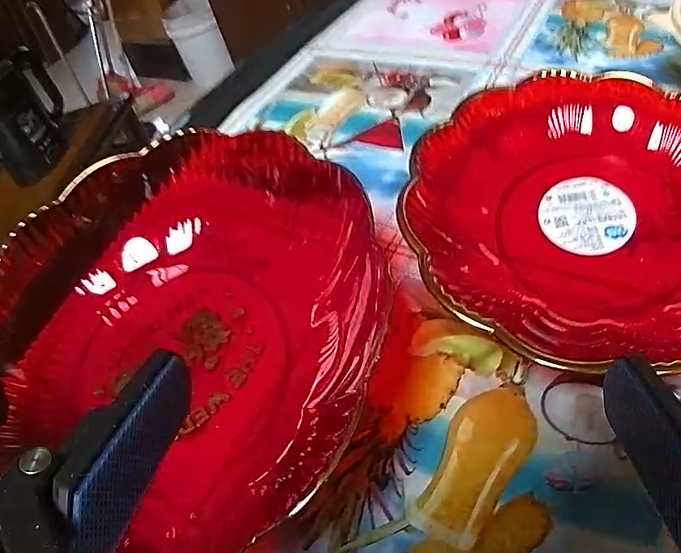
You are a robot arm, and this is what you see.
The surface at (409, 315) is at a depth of 18.6 cm.
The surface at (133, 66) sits 205.1 cm from the camera.
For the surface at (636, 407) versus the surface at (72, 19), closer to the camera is the surface at (636, 407).
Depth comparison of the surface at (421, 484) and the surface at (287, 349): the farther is the surface at (287, 349).
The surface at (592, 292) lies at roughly 16.9 cm from the camera.
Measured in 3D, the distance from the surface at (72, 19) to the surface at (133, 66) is 151.8 cm.
